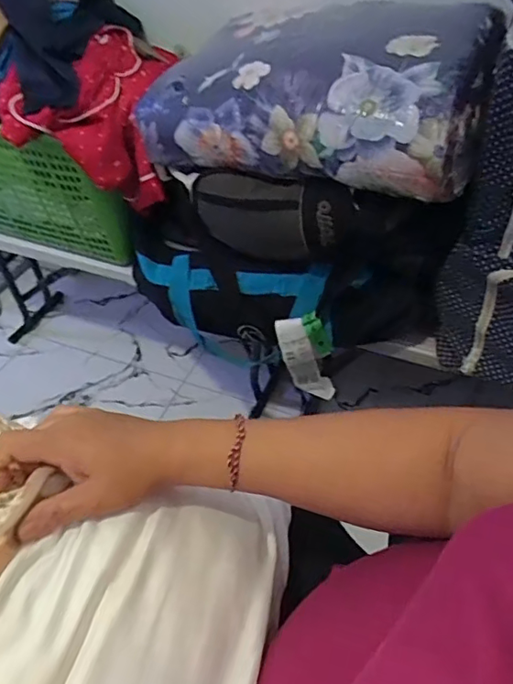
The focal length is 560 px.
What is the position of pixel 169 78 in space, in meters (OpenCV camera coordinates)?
(-0.137, -0.417, 0.874)

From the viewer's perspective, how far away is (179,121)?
2.849 feet

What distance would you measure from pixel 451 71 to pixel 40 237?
899mm

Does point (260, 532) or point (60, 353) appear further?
point (60, 353)

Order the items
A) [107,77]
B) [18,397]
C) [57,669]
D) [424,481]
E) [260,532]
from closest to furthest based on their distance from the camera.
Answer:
[57,669]
[424,481]
[260,532]
[107,77]
[18,397]

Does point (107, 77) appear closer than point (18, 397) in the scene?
Yes

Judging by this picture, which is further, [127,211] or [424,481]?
[127,211]

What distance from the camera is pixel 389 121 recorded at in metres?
0.724

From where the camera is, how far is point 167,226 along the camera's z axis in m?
1.088

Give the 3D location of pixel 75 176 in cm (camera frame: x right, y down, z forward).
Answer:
(-33.3, -30.6, 103.2)

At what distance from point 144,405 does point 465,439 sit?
3.796ft

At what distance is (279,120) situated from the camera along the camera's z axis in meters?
0.786

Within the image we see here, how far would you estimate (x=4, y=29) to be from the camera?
952mm

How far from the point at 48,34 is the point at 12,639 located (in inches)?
38.18

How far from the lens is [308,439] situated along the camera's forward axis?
0.411 metres

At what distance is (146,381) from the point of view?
59.32 inches

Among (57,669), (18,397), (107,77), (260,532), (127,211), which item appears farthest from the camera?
(18,397)

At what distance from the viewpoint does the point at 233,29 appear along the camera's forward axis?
0.974 m

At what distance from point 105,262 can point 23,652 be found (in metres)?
0.977

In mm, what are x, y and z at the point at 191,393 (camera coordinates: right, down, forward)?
(-168, 133, 1479)

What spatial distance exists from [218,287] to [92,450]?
63.8 cm

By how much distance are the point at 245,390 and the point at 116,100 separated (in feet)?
2.652

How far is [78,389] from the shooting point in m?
1.490
